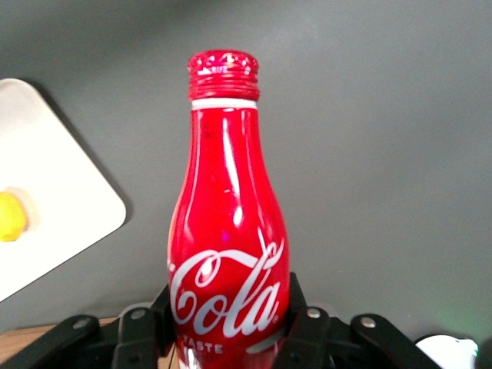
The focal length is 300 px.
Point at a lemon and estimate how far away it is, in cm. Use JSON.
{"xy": [12, 214], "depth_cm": 44.6}
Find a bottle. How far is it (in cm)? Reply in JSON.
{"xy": [227, 250], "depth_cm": 10.1}
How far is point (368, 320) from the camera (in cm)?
9.9
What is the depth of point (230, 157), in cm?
10.6
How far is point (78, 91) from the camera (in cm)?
44.2
